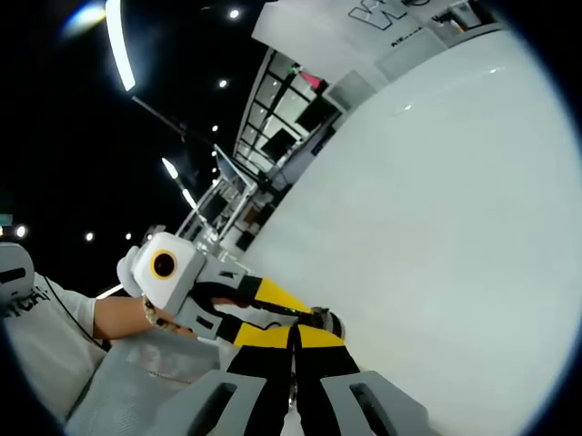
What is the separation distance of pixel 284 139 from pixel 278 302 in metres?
2.920

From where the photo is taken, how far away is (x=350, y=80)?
1208 mm

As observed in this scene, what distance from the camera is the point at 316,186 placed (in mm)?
442

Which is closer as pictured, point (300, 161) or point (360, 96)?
point (360, 96)

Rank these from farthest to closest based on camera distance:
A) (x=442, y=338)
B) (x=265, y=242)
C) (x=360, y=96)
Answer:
(x=360, y=96) > (x=265, y=242) > (x=442, y=338)

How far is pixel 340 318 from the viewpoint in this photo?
136 mm

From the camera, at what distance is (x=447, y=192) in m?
0.117

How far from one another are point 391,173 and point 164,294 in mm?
278

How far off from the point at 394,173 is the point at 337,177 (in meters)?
0.170

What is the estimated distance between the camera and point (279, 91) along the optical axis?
3.037m

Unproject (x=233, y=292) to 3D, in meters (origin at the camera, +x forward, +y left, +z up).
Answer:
(0.162, 0.054, -0.055)

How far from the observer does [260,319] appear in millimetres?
237

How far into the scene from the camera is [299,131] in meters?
3.804

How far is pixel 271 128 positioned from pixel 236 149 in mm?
1491

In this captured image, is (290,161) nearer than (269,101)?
Yes

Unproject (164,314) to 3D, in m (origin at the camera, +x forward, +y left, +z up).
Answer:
(0.163, 0.143, -0.092)

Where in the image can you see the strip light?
(117,45)

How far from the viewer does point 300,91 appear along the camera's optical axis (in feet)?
9.357
